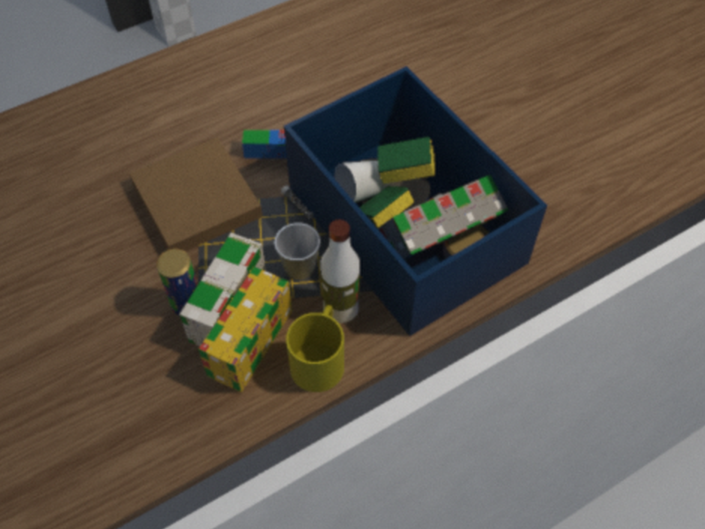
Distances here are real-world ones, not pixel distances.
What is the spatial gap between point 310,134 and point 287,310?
0.316 metres

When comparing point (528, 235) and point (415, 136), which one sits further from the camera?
point (415, 136)

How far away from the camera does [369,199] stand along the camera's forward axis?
1485mm

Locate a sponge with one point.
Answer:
(406, 160)

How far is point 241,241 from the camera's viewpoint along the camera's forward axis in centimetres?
137.8

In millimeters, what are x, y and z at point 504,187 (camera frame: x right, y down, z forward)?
(255, -130, 1395)

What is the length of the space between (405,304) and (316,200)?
26.3 centimetres

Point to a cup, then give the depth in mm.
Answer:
(298, 247), 1457 mm

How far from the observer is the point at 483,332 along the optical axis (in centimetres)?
215.4

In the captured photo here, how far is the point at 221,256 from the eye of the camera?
4.468 feet

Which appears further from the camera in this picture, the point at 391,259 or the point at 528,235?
the point at 528,235

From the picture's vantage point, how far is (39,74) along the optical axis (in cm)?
266.8

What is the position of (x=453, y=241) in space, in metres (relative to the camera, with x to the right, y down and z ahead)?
(0.175, -0.040, 1.447)

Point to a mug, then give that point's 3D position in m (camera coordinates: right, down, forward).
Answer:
(316, 346), at (-0.059, 0.135, 1.372)

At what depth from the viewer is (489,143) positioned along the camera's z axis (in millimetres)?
1620

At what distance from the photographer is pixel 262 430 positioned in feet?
4.253

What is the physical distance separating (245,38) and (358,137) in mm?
414

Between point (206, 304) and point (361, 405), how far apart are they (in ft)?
2.703

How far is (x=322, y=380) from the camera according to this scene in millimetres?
1299

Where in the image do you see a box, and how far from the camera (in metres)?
(220,286), 1.330 metres
